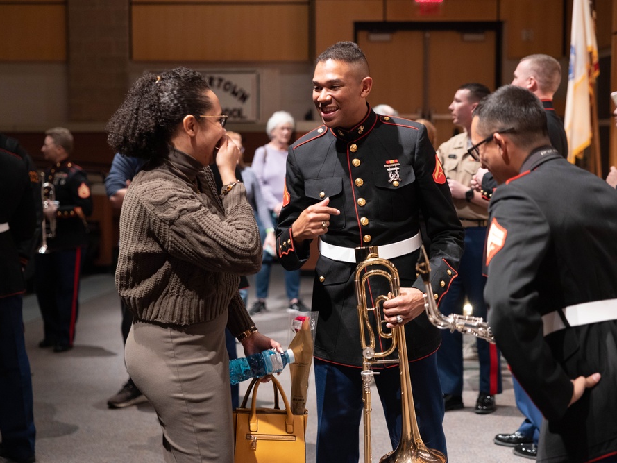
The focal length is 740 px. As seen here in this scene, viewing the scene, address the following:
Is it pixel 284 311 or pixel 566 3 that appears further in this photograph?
pixel 566 3

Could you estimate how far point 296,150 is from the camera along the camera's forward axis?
250 cm

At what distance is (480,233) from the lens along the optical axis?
4.16 meters

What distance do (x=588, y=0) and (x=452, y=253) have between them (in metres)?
4.89

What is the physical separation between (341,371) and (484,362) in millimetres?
1974

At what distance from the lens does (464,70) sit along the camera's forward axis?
9700mm

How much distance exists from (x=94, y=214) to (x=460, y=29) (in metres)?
5.30

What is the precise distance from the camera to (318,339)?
2.39 meters

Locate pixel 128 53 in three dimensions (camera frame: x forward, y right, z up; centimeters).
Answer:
(1031, -253, 249)

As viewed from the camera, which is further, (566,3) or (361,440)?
(566,3)

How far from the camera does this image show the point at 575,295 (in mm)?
1606

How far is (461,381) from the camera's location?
419cm

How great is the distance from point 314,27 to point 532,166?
8.31 m

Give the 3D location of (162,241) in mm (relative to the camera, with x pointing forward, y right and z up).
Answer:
(1856, -368, -26)

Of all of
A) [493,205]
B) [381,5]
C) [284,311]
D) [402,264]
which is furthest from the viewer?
[381,5]

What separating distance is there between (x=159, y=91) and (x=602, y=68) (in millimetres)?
7354

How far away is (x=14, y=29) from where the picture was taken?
412 inches

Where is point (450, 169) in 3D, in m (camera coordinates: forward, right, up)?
(4.22, 0.81, 0.35)

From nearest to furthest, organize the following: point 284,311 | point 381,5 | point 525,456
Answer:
point 525,456 < point 284,311 < point 381,5

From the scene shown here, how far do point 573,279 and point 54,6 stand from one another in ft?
33.7

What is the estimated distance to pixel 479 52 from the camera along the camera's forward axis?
31.8 feet

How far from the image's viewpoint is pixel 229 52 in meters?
10.5
